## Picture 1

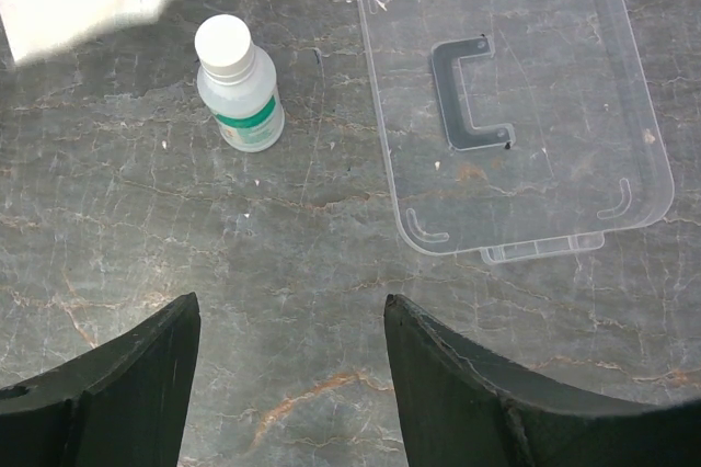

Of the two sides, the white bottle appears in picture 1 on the left.
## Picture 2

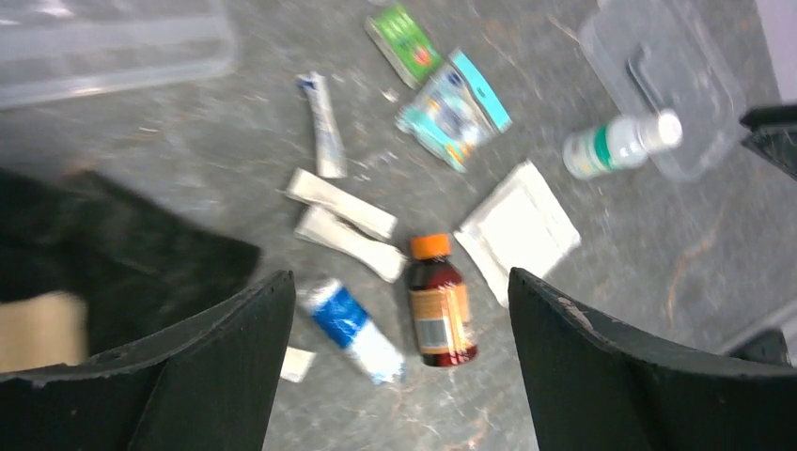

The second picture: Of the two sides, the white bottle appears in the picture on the right.
